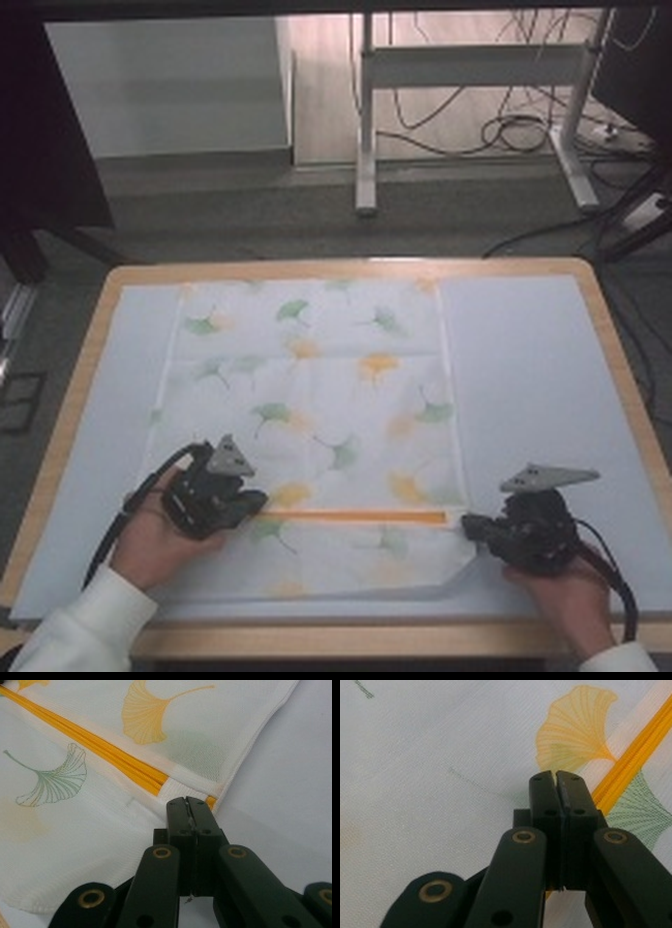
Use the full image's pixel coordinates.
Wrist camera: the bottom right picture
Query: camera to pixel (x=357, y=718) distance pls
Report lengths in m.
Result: 0.129 m
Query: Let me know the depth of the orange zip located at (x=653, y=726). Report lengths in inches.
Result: 4.6 in
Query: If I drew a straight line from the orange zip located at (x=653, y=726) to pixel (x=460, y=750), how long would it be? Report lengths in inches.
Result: 3.4 in
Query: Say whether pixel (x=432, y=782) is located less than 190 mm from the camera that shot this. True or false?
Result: true
